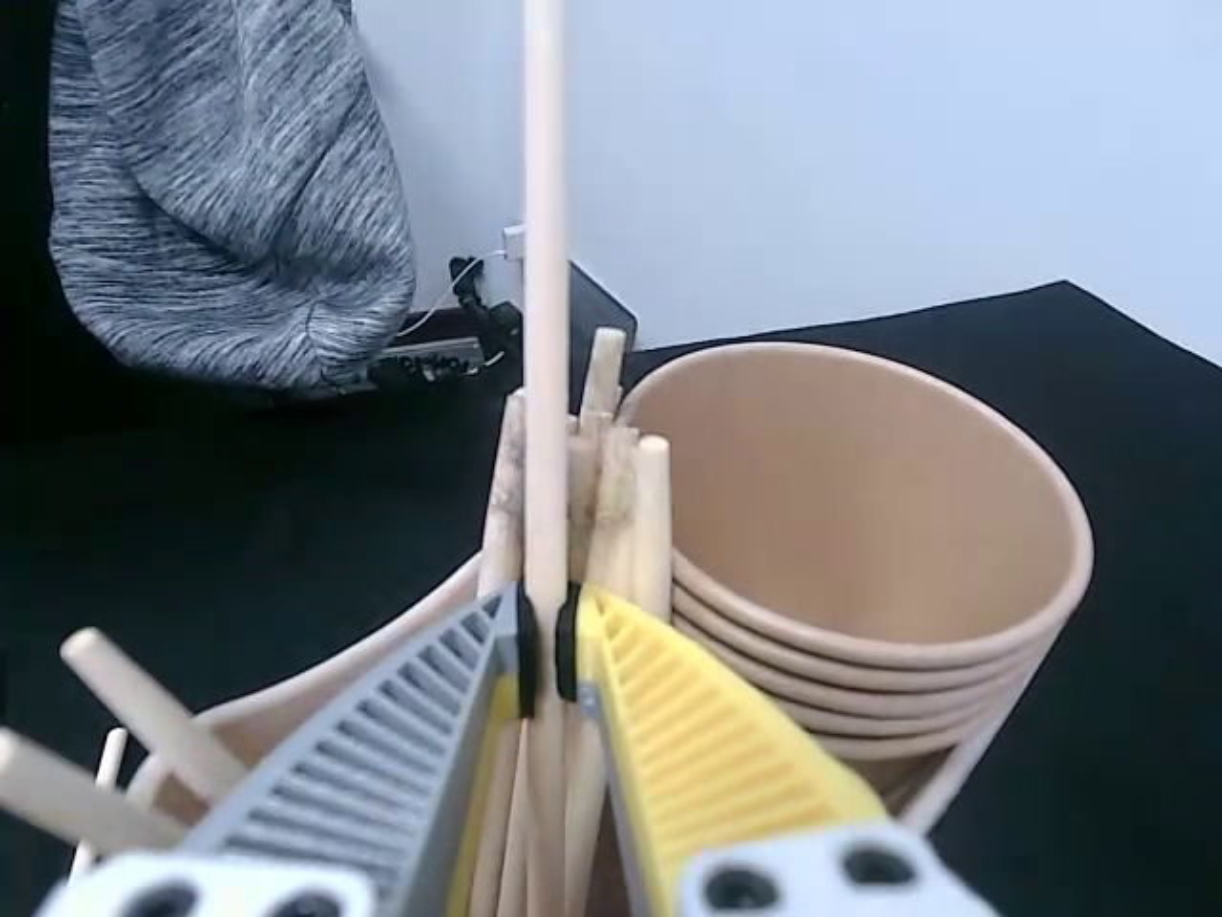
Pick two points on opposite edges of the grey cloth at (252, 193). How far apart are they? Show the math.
True size: about 16.3 cm
Edges: (54, 193), (401, 193)
Apparent size = 401 - 54 = 347 px
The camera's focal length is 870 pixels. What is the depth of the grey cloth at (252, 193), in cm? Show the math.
Depth = focal length * true size / apparent size = 870 * 16.3 / 347 = 40.9 cm
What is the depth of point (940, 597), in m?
0.173
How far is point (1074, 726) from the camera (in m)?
0.326
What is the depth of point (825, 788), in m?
0.086
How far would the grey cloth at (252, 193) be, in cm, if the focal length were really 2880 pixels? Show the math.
Depth = focal length * true size / apparent size = 2880 * 16.3 / 347 = 135.3 cm
